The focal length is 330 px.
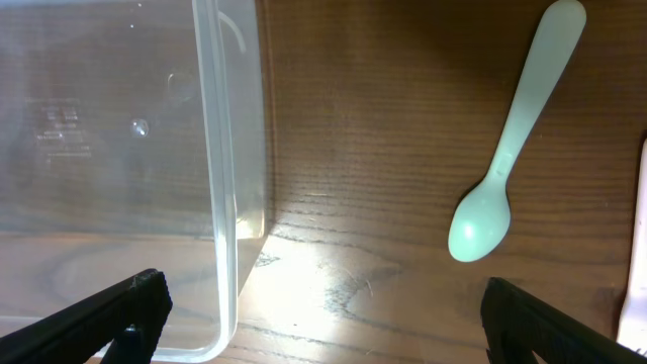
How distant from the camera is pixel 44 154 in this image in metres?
0.233

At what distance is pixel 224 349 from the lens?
0.255 m

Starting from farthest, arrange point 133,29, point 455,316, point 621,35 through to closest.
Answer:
point 455,316, point 133,29, point 621,35

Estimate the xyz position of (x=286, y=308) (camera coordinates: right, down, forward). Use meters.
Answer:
(-0.025, 0.094, 0.241)

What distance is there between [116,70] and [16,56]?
7.2cm

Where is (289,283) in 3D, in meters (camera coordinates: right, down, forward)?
(-0.022, 0.074, 0.236)

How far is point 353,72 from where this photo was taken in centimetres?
19.9

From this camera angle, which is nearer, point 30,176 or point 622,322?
point 622,322

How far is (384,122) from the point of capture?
203 mm

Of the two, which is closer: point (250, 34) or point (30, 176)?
point (250, 34)

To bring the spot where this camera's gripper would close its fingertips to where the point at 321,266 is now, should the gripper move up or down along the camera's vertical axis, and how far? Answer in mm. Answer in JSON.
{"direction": "down", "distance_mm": 25}

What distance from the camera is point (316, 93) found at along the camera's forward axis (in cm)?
20.4

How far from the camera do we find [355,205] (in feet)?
0.713

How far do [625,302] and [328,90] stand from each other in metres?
0.234

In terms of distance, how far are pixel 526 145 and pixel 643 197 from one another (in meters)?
0.073

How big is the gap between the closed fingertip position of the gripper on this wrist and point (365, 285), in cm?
14.3

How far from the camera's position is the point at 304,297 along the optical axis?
0.777ft

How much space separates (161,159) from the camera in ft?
0.732

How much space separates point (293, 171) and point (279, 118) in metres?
0.035

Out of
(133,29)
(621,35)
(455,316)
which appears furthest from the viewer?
(455,316)

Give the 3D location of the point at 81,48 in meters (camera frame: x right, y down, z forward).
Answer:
(-0.157, -0.087, 0.213)

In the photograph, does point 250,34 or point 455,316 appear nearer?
point 250,34

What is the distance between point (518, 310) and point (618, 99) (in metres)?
0.181

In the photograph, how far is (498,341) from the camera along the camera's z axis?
8.5cm

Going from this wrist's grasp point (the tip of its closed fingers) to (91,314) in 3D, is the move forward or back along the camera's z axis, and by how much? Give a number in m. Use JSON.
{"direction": "back", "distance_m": 0.024}

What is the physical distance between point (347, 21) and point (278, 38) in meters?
0.043

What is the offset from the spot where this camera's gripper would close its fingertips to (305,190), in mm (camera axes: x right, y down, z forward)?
(-10, -28, 124)
